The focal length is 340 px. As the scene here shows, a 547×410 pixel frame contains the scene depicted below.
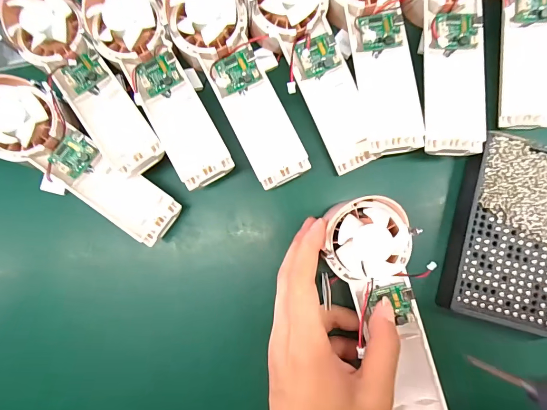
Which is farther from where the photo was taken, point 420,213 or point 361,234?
point 420,213

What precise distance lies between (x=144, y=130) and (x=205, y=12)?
0.335 ft

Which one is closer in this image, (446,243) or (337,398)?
(337,398)

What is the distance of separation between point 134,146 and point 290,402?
0.689 feet

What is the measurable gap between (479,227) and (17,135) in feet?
1.205

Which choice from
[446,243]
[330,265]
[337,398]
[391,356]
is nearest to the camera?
[337,398]

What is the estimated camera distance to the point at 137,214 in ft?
0.910

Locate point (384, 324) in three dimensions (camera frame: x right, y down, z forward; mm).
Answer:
(73, 79, 230)

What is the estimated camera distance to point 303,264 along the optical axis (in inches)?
8.73

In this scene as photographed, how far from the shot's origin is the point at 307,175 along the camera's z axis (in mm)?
283

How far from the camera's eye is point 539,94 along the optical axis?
263mm

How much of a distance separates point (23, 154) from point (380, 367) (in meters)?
0.308

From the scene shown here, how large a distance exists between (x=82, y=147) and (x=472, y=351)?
351mm

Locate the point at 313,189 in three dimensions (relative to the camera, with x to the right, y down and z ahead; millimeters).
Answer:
(34, -14, 285)

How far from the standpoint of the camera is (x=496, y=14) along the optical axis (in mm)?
255

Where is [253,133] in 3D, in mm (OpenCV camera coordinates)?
(-17, -57, 265)

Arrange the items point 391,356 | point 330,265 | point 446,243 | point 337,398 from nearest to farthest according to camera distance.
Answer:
point 337,398 → point 391,356 → point 330,265 → point 446,243

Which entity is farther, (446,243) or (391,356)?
(446,243)

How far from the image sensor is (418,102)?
252 millimetres

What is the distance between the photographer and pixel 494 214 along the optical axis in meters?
0.263

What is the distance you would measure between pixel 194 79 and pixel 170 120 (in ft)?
0.159

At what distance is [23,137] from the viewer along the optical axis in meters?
0.258

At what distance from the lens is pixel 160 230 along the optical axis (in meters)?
0.269
